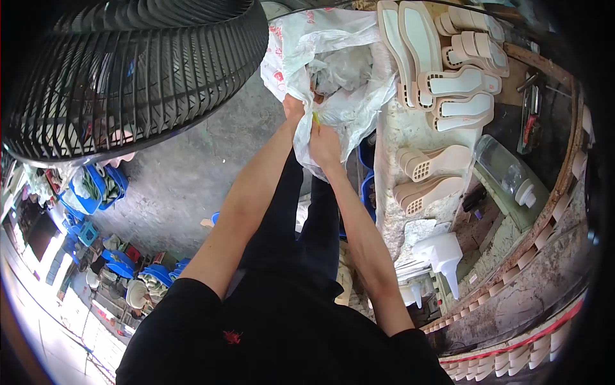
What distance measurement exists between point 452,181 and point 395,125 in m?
0.28

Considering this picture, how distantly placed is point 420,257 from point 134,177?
2368mm

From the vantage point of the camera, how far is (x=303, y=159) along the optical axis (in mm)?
449

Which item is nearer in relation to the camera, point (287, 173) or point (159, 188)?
point (287, 173)

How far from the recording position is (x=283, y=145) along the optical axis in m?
0.41

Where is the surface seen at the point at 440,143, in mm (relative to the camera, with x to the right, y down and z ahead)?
(368, -133, 410)

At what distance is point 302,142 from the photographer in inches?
16.54

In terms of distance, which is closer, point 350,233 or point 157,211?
point 350,233

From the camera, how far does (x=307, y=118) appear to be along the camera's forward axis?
15.98 inches

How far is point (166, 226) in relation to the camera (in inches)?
75.94

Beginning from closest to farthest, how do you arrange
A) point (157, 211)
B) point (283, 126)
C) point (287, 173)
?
1. point (283, 126)
2. point (287, 173)
3. point (157, 211)

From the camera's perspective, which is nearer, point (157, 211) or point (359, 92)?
point (359, 92)

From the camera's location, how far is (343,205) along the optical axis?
0.39 meters

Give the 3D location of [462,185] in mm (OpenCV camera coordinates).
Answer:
(532, -29, 485)

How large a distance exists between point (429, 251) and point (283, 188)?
0.62m

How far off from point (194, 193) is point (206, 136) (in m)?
0.54

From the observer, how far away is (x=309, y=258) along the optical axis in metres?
0.53

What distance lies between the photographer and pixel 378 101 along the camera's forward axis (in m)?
0.37

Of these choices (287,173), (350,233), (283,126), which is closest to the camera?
(350,233)

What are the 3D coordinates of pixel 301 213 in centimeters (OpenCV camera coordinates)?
(1.0, 13.1, 133.6)

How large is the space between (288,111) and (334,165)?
0.19 metres

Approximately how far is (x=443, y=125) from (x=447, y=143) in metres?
0.09

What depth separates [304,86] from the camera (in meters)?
0.41
